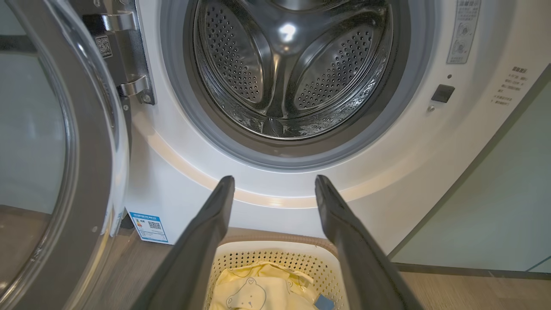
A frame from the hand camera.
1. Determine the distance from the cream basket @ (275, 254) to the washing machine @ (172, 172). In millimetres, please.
Best guess: 273 millimetres.
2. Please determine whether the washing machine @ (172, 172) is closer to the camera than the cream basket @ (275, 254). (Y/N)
Y
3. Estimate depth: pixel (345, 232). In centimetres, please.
Looks like 7.1 centimetres.
